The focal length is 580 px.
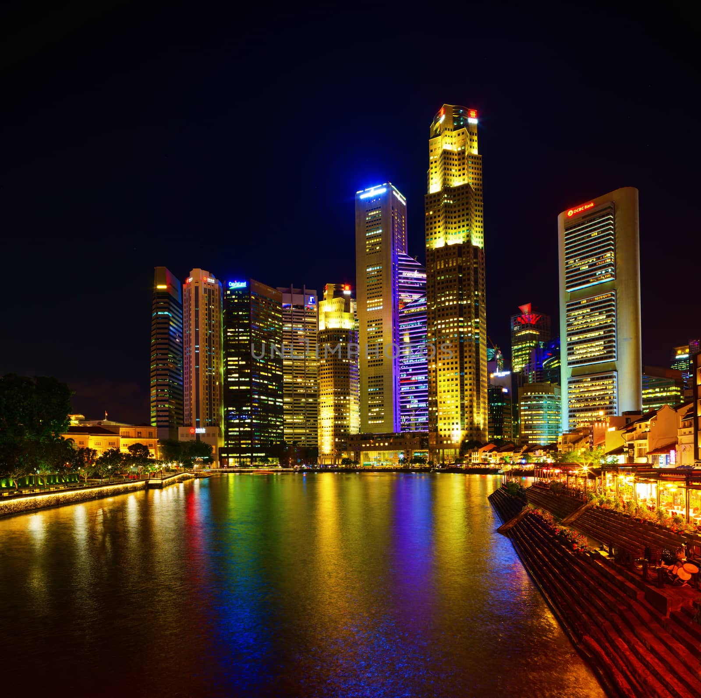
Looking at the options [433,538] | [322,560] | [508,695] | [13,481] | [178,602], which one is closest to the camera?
[508,695]

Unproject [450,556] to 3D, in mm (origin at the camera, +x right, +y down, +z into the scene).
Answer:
(5941, 12349, 34625)

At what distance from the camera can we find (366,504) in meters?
68.8

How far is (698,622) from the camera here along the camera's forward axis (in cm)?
1368

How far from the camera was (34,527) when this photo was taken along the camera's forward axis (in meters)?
48.7

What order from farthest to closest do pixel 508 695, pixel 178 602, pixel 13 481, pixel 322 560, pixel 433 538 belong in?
pixel 13 481
pixel 433 538
pixel 322 560
pixel 178 602
pixel 508 695

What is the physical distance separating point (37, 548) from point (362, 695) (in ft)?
102

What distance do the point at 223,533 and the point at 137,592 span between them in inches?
743

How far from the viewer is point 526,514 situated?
153 ft

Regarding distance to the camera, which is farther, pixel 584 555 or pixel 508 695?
pixel 584 555

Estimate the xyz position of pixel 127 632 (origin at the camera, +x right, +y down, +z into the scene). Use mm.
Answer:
(-8130, 10323, 21250)

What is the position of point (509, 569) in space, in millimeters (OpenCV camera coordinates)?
(8380, 11642, 30703)

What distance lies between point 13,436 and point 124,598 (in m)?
50.2

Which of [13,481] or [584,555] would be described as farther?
[13,481]

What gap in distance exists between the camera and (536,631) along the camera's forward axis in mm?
20375

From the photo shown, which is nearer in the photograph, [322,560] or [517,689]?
[517,689]

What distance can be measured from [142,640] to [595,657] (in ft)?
48.6

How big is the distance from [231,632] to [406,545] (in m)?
19.5

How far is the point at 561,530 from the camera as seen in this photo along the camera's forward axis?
3447cm

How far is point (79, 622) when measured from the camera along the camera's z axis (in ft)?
73.5

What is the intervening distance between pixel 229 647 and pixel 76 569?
16585 mm

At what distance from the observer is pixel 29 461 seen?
6806 centimetres

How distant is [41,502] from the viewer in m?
64.6
